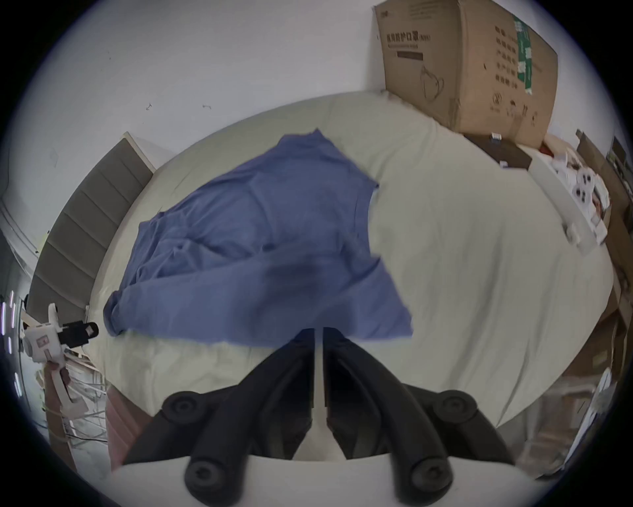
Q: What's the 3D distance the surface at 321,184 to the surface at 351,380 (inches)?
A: 11.2
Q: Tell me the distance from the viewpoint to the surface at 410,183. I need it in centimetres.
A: 27.2
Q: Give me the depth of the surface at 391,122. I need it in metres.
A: 0.409
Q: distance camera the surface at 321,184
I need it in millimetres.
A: 296
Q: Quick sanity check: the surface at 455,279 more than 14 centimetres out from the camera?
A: yes
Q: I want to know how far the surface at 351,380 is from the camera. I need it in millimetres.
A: 63
